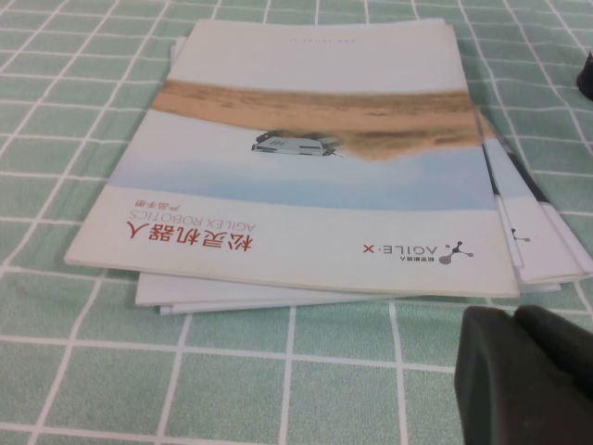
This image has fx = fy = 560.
Q: What's the camera depth reading for the point at x=339, y=125? (Unit: millimeters) Format: JSON
A: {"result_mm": 393}
Q: If you stretched a string from the point at x=70, y=403 straight to the point at x=339, y=125, how long would it be? (Unit: millimeters) Format: JSON
A: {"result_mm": 243}
Q: Work out how far the point at x=436, y=55 is from the camera's viewpoint. (Unit: millimeters) Format: JSON
A: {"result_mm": 460}
Q: What's the camera's distance to the point at x=222, y=318? (Unit: millimeters) Format: JSON
A: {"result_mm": 280}
Q: How far into the scene is the point at x=84, y=421, counting from the camera? (Unit: millimeters) Format: JSON
A: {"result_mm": 242}
